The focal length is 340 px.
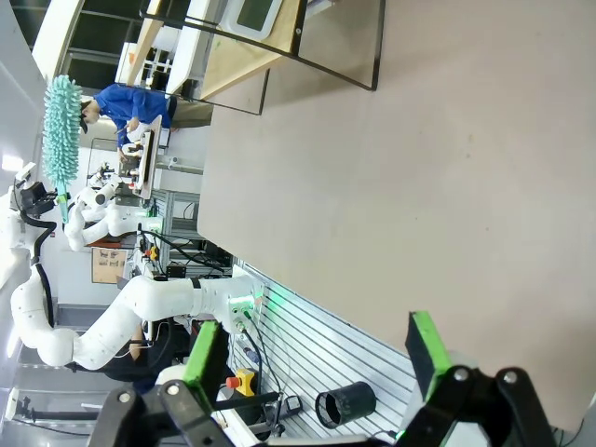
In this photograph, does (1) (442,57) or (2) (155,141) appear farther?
(2) (155,141)

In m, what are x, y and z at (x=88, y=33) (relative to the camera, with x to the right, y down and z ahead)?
(-3.196, -2.985, 3.739)

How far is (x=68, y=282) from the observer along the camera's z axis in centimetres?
503.9

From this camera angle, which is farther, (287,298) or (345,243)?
(287,298)

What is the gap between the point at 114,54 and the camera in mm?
4109

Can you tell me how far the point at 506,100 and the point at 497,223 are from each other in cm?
14.4

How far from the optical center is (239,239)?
87.0 centimetres

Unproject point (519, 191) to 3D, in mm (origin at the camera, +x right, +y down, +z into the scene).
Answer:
(238, -42, 303)

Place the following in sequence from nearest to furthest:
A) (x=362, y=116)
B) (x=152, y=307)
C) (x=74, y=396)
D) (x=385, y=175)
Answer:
(x=385, y=175) → (x=362, y=116) → (x=152, y=307) → (x=74, y=396)

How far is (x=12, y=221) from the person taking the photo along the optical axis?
74.4 centimetres

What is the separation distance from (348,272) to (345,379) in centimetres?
33.6

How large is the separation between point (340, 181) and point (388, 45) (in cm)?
24.3

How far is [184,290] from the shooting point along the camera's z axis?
3.130 feet

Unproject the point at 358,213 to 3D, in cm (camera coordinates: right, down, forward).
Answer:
(9.5, -2.5, 51.2)

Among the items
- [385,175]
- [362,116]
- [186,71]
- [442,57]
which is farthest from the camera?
[186,71]

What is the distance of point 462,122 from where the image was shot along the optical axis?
0.36 metres

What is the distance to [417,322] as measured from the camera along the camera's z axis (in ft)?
0.40

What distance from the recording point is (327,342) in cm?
77.5

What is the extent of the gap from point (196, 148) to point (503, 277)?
4332mm

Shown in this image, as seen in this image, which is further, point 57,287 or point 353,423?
point 57,287

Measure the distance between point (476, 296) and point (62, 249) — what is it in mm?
6182

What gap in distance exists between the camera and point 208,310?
101.6cm

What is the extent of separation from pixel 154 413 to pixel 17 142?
512.9 centimetres
